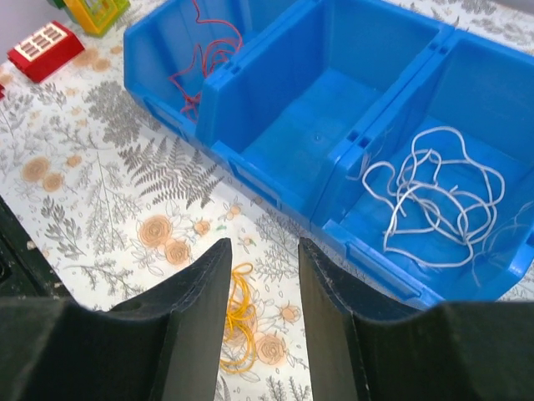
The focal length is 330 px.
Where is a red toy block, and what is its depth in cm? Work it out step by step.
Pixel: (41, 50)
Edge pixels: (20, 70), (71, 31)
Size in the image = sqrt((71 - 20)**2 + (70 - 31)**2) = 64 px
True size ~ 10.1 cm
Distance from the camera = focal length * true size / size in the image = 330 * 10.1 / 64 = 52.1 cm
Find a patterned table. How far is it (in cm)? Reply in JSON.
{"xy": [108, 159], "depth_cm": 44.5}
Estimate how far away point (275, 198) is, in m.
0.340
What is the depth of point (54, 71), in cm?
53.8
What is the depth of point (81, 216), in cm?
41.0
